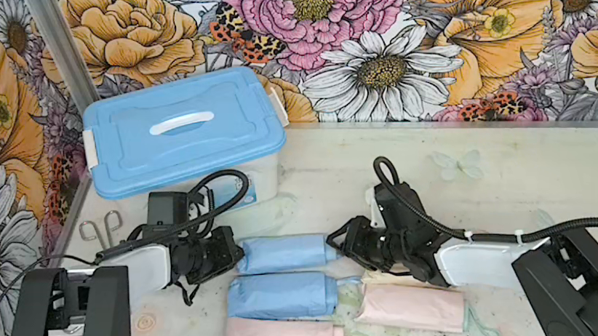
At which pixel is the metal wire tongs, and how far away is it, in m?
(111, 211), 1.079 m
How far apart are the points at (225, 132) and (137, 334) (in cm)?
37.5
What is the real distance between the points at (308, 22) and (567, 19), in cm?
50.5
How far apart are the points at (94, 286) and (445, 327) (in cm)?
58.0
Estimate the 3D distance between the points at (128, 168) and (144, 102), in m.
0.169
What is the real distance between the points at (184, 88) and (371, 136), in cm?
41.9
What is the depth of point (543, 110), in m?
1.263
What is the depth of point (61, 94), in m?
1.116
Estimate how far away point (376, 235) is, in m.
0.896
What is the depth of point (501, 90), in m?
1.217
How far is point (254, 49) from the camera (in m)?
1.136
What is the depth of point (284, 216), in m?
1.089
